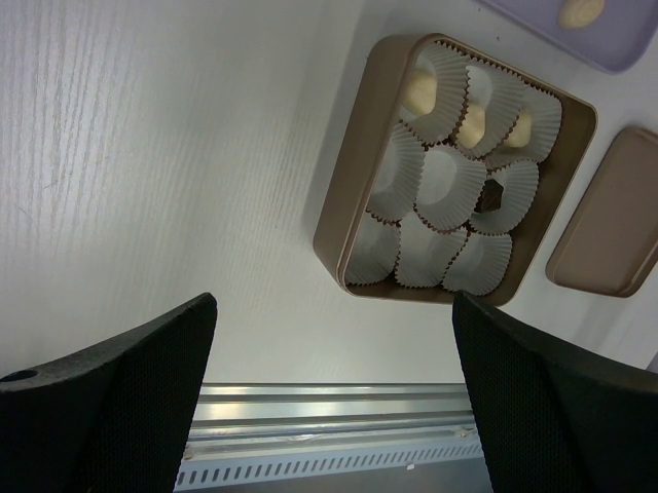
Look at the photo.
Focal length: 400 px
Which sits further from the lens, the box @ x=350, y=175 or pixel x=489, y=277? pixel x=489, y=277
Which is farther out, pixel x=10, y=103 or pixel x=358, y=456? pixel x=358, y=456
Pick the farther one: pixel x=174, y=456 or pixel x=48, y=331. pixel x=48, y=331
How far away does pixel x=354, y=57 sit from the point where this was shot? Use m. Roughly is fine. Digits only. 0.28
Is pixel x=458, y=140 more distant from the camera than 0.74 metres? nope
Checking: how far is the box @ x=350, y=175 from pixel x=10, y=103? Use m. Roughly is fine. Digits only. 0.21
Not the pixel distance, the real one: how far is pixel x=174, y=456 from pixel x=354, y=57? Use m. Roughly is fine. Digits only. 0.26
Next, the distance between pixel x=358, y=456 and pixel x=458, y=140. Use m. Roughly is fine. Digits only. 0.37
